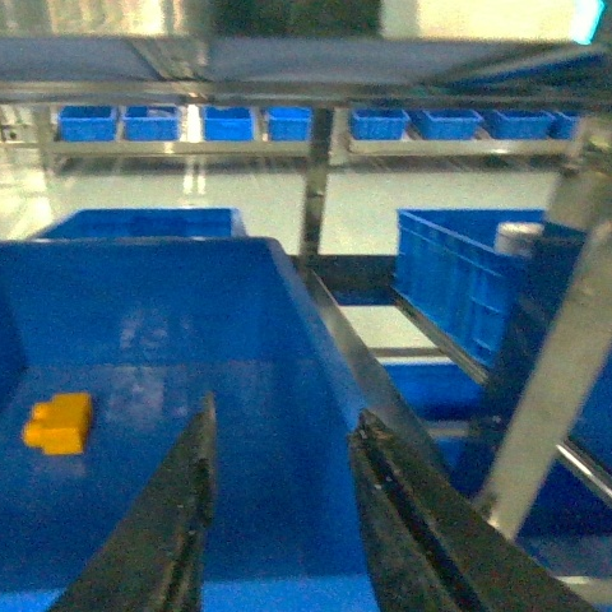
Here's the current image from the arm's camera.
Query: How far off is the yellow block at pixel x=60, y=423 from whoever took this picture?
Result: about 51.2 cm
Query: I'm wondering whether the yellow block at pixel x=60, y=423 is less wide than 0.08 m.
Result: yes
